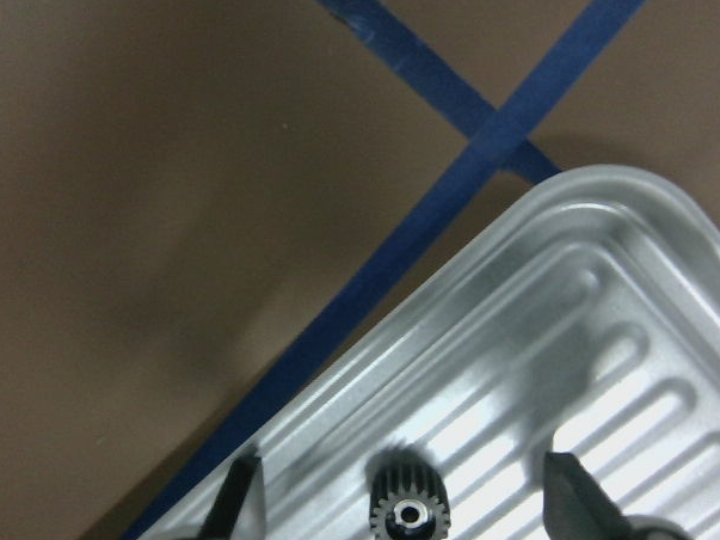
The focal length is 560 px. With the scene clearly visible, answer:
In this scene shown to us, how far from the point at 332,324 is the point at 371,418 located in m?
0.03

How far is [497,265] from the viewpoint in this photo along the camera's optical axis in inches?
5.87

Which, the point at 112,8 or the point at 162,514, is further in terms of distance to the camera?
the point at 162,514

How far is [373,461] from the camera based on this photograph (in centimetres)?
16.0

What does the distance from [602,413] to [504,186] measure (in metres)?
0.07

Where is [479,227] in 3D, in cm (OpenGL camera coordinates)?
(3.2, 1.1, -15.0)

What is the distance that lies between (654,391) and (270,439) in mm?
109

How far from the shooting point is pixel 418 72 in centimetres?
14.5

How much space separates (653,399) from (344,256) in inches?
3.71

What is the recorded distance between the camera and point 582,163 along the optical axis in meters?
0.15

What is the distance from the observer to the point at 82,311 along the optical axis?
0.16 metres

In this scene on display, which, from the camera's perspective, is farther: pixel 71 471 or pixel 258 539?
pixel 71 471

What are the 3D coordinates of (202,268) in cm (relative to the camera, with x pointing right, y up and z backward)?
(-4.4, 0.1, -15.7)

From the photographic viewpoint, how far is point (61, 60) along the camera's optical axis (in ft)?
0.49

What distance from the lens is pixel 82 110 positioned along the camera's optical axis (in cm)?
15.1

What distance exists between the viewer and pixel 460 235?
150 millimetres

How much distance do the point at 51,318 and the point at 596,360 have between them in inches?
6.10

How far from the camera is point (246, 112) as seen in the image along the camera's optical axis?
149 millimetres

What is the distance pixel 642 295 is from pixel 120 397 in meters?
0.15

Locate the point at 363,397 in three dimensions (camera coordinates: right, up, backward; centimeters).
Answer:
(0.1, -3.6, -15.7)
